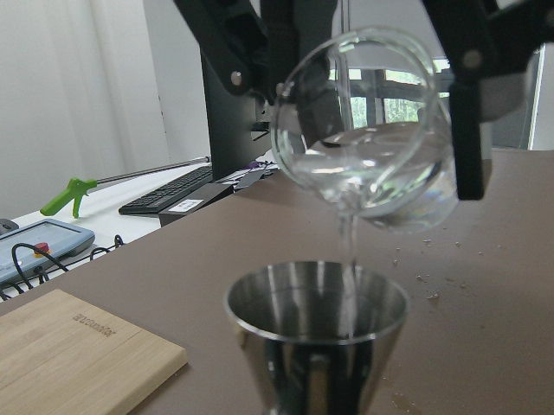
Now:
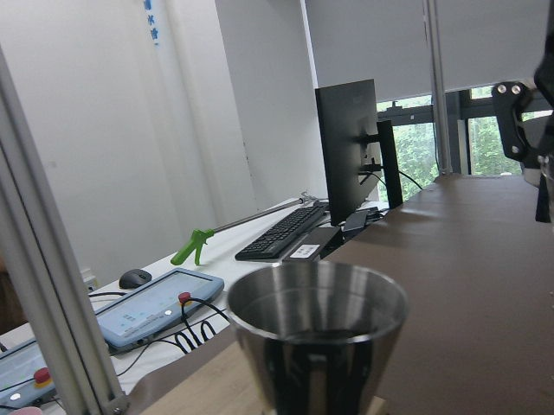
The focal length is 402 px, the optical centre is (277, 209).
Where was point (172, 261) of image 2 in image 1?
[42, 211]
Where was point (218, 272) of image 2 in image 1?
[94, 225]
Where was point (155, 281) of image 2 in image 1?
[17, 231]
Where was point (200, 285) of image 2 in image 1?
[66, 237]
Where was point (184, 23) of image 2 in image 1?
out of view
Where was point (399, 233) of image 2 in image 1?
[285, 191]
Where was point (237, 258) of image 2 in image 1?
[121, 211]
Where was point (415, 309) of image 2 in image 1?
[264, 262]
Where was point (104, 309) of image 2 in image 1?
out of view
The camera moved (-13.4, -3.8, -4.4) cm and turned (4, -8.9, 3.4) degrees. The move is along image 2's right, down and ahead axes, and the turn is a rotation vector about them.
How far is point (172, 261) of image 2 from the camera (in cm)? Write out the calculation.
Match in image 1: (42, 211)
Lens distortion: small
Corrected for the turn = (42, 211) rotated by (-4, 8.9, -3.4) degrees = (120, 249)
Disparity in x = 120 - 172 = -52 px
Pixels from centre = 120 - 277 = -157 px
Depth = (focal length * move right - pixels from centre * move ahead) / disparity = (402 * (-13.4) - (-157) * (-4.4)) / (-52) = (-5386.8 - 690.8) / (-52) = -6077.6 / (-52) = 116.9 cm
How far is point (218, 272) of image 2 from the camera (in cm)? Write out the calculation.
Match in image 1: (94, 225)
Lens distortion: small
Corrected for the turn = (94, 225) rotated by (-4, 8.9, -3.4) degrees = (166, 260)
Disparity in x = 166 - 218 = -52 px
Pixels from centre = 166 - 277 = -111 px
Depth = (focal length * move right - pixels from centre * move ahead) / disparity = (402 * (-13.4) - (-111) * (-4.4)) / (-52) = (-5386.8 - 488.4) / (-52) = -5875.2 / (-52) = 113.0 cm
